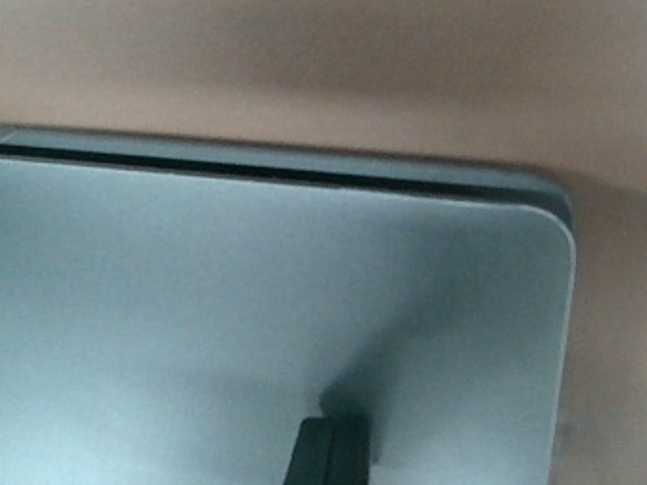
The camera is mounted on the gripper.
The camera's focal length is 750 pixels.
1. Which is further off, pixel (404, 186) or the lid at (156, 311)?
The lid at (156, 311)
2. distance from camera to pixel (64, 393)? No need to be exact.
~7 in
3. Quick one: depth of pixel (106, 311)? No need to be exact.
~7 in
4. I want to know how far pixel (269, 363) is from the camera. No need to be exact.
~6 in
5. How far back from the lens is pixel (417, 382)? No need to be exact.
~6 in
